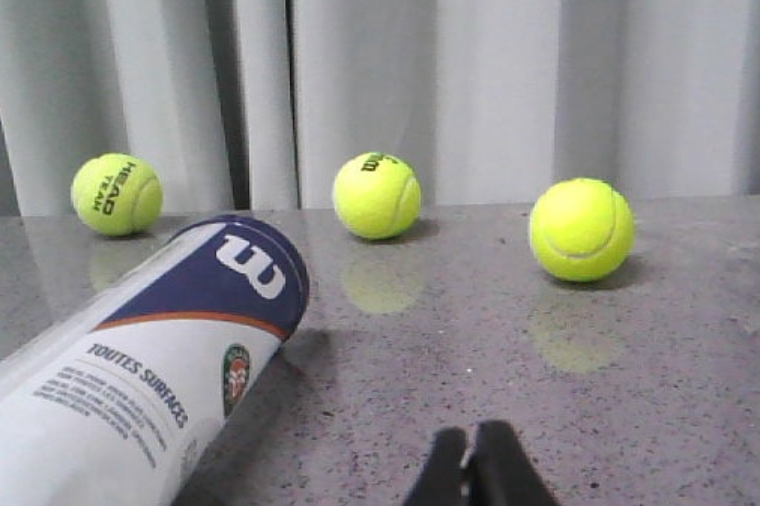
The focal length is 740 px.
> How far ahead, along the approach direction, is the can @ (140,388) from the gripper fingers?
0.113 meters
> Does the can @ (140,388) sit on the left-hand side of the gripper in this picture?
yes
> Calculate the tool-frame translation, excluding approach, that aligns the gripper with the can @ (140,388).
0.111 meters to the left, then 0.046 meters down
